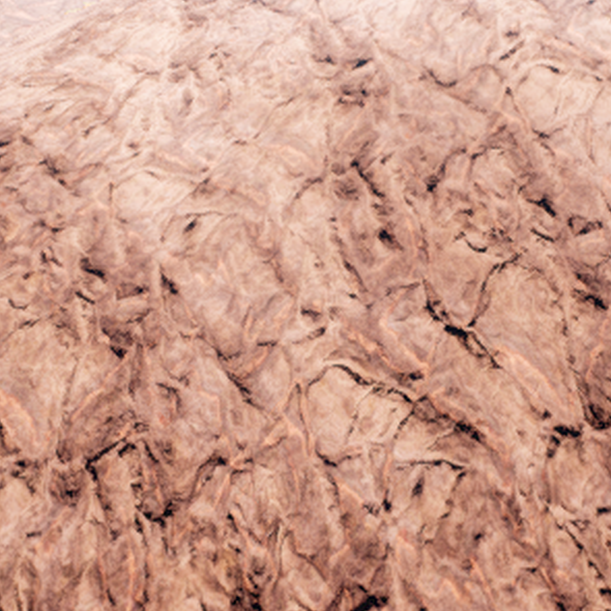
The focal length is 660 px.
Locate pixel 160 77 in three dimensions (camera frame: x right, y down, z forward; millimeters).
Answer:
(-1914, -2989, 8727)

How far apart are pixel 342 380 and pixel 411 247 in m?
1.59

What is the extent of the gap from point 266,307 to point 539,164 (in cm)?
323

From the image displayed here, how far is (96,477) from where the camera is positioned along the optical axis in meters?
5.08

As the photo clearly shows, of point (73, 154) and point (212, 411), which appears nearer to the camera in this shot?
point (212, 411)

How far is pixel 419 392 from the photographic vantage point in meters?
5.58

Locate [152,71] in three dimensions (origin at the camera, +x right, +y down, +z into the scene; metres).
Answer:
(-2.05, -3.11, 8.84)

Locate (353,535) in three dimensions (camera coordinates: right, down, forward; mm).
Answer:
(347, 1698, 4863)

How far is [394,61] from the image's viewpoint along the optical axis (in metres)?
8.10

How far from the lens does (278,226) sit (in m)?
6.73

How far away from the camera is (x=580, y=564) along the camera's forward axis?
4.87m

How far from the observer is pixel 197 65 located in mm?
8815

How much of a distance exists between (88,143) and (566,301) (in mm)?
5600

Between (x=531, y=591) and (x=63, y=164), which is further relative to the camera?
(x=63, y=164)

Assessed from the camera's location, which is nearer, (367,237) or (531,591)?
(531,591)

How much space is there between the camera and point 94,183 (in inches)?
288

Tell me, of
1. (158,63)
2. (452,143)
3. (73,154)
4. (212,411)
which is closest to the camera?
(212,411)

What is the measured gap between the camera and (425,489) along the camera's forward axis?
512 cm

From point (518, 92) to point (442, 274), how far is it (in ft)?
8.59

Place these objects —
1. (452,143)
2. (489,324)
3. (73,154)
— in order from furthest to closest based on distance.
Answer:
1. (73,154)
2. (452,143)
3. (489,324)

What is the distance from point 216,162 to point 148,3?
14.8 feet

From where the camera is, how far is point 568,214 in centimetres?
659

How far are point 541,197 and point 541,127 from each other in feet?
3.14
